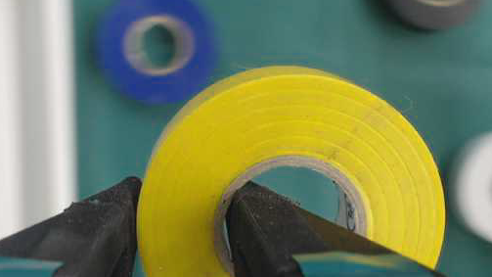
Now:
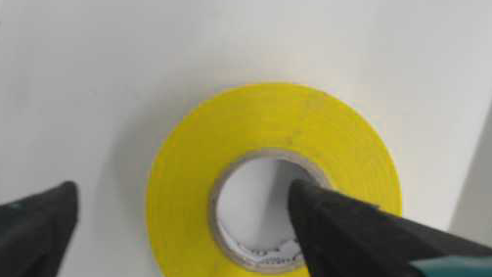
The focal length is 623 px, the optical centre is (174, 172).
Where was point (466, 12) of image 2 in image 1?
out of view
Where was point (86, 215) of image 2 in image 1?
out of view
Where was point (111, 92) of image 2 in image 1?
out of view
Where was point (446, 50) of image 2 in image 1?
out of view
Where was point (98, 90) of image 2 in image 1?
out of view
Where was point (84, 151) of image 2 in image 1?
out of view
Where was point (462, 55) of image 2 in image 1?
[3, 67]
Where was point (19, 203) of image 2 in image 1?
on the gripper
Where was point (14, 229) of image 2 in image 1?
on the gripper
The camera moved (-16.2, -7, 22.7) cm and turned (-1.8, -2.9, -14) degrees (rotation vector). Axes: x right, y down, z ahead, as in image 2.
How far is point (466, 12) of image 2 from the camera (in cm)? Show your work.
In image 1: out of view, so can't triangulate
Depth by eye ≈ 19.2 cm
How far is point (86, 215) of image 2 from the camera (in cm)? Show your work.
In image 1: out of view, so can't triangulate
Depth by eye ≈ 20.6 cm
